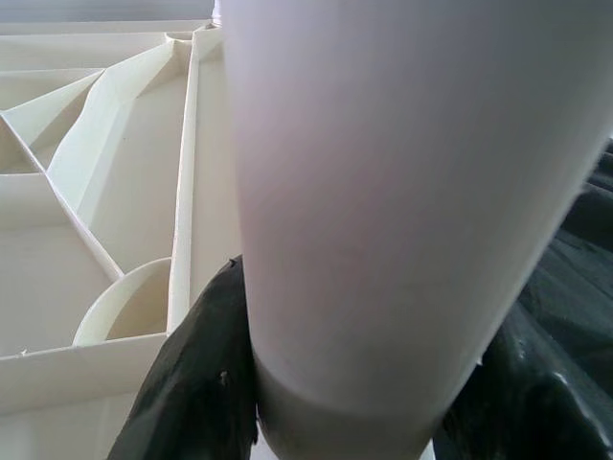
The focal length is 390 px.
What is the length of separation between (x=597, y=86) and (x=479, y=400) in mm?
46

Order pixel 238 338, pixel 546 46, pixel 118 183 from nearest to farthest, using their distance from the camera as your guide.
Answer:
pixel 546 46, pixel 238 338, pixel 118 183

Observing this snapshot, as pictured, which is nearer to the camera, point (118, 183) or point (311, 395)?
point (311, 395)

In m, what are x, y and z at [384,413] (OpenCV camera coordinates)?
(0.012, 0.028, 0.057)

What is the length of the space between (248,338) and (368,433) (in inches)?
0.93

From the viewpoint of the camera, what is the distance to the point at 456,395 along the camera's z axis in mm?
61

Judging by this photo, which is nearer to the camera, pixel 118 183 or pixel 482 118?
pixel 482 118

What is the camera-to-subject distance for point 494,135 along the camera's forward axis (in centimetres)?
4.6

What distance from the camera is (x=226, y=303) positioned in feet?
0.214

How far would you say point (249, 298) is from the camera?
60 millimetres

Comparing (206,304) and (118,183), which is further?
(118,183)

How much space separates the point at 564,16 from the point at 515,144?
1.3cm

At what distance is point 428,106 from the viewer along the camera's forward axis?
0.145 feet

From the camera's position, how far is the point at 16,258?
0.656 ft

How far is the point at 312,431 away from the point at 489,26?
2.38 inches

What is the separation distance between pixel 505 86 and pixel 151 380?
6.2 cm

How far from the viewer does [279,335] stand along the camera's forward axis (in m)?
0.057

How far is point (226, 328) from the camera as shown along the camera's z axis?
6.2 cm

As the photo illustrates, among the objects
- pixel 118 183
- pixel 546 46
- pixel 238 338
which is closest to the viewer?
pixel 546 46

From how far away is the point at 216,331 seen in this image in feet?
0.201

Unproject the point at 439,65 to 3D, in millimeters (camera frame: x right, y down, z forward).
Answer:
(15, -17, 42)

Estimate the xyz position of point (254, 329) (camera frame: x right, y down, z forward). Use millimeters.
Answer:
(-8, 17, 61)
